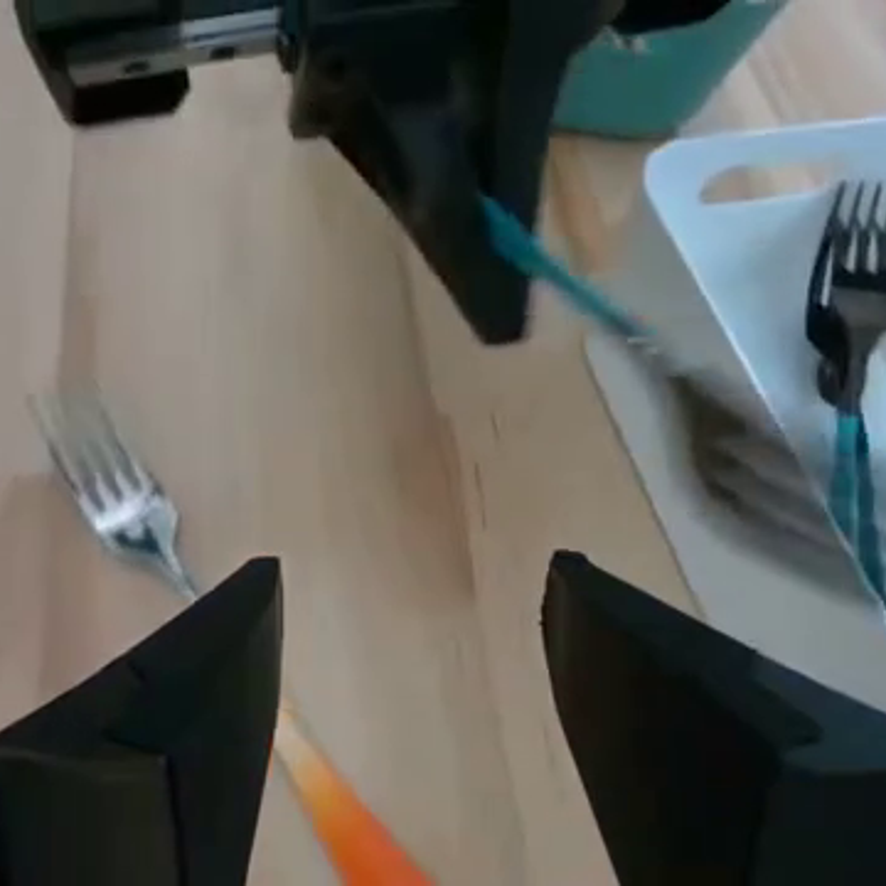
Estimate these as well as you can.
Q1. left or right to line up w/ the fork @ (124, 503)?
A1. left

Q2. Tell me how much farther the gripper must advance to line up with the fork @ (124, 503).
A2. 5.9 inches

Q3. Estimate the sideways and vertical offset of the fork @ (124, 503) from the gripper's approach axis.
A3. left 3.4 inches, down 2.2 inches

